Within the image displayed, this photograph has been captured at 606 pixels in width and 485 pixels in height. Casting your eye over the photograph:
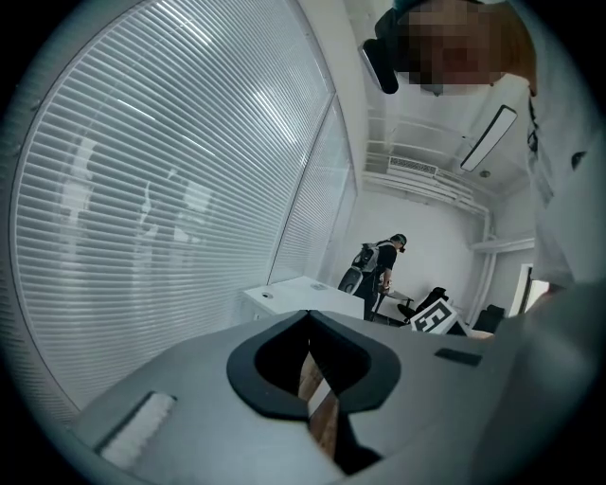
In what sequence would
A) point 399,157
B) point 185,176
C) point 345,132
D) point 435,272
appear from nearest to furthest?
1. point 185,176
2. point 345,132
3. point 399,157
4. point 435,272

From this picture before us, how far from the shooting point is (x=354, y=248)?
9.759 feet

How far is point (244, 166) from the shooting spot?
1.714 ft

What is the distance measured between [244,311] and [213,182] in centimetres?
63.4

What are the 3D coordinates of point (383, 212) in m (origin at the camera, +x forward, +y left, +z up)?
(2.868, -1.716, 0.638)

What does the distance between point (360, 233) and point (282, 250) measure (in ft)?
8.019

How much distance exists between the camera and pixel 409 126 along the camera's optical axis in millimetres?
1639

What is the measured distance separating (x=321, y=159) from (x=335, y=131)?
39.2 cm

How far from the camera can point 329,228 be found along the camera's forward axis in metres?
1.731

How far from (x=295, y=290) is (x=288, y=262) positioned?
0.216m

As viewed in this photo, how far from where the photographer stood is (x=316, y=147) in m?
0.925

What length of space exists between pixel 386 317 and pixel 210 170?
11.322ft

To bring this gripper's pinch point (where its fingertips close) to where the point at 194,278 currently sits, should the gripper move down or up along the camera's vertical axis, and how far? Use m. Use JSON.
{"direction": "down", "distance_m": 0.091}

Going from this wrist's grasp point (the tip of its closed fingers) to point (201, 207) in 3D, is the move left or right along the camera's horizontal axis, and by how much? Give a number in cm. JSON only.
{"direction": "left", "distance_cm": 36.7}

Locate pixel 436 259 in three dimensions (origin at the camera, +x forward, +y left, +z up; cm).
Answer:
(241.5, -284.8, -37.4)

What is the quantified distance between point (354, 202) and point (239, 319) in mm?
2936

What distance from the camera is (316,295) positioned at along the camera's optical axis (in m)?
0.966

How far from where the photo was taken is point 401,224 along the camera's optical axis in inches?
107.69

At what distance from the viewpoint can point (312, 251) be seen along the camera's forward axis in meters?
1.458

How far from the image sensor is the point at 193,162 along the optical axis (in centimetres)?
35.0

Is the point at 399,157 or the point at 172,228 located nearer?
the point at 172,228

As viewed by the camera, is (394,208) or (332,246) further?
(394,208)

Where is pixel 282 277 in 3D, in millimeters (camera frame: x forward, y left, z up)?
(1044, 164, -265)

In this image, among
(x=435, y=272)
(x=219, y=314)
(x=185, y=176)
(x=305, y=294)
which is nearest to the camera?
(x=185, y=176)

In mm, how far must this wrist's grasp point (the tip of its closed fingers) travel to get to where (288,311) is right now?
603

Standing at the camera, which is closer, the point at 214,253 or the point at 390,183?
the point at 214,253

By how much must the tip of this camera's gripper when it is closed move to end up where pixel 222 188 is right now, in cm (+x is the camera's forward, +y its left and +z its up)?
(36.3, 31.6, 25.1)
